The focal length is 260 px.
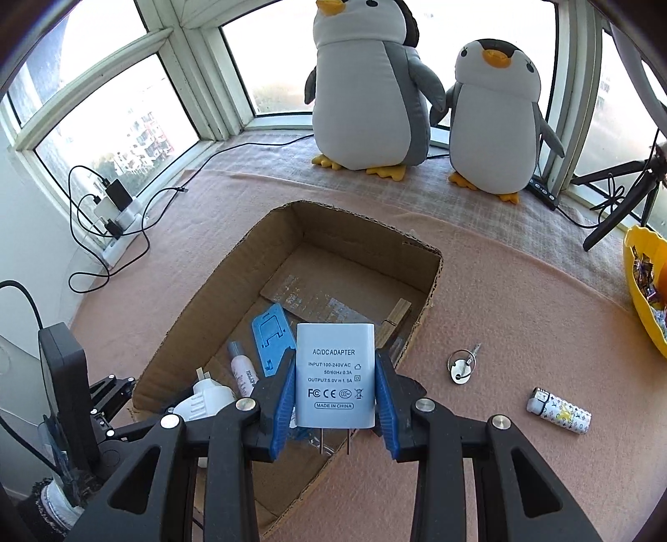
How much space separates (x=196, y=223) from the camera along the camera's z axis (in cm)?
37.1

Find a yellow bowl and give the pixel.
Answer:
(644, 292)

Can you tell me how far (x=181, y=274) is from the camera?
0.317 meters

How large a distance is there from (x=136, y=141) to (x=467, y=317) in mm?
710

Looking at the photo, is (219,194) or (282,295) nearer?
(282,295)

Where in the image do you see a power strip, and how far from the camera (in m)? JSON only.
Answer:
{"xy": [124, 240], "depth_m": 0.387}

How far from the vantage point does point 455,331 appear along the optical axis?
0.212m

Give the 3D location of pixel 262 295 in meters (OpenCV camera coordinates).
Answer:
(-0.077, 0.006, 0.266)

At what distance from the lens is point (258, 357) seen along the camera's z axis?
23.1 centimetres

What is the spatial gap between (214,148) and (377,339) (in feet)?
2.028

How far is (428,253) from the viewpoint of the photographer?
0.606ft

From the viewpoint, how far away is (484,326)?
207 mm

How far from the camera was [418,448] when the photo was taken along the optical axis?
6.3 cm

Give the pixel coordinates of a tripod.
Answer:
[627, 206]

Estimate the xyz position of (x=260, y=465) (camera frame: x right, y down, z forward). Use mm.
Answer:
(-63, 150, 177)

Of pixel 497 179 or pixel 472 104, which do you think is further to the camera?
pixel 497 179

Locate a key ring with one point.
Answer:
(461, 369)

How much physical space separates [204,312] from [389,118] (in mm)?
309

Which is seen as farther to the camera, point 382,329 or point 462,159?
point 462,159

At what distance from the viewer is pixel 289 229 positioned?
0.267 m

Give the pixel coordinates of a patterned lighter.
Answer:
[559,411]

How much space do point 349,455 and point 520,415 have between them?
0.150 metres

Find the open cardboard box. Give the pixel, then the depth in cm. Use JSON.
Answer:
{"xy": [234, 267], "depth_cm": 23.0}
